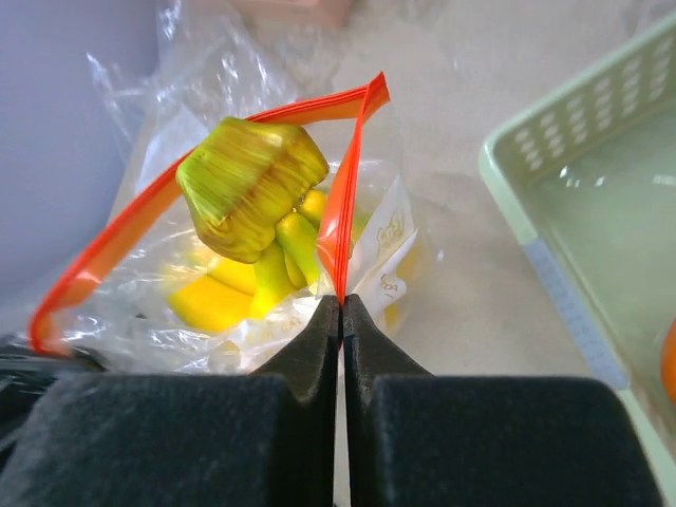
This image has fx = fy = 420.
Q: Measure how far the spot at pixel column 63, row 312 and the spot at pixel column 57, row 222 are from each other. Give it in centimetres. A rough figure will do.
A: About 49 centimetres, straight-line.
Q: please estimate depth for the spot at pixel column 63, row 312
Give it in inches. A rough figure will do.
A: About 7 inches.
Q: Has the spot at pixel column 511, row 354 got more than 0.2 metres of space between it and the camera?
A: Yes.
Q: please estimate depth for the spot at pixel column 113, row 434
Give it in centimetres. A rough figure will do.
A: That's 3 centimetres.
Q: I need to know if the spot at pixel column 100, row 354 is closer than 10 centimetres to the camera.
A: No.
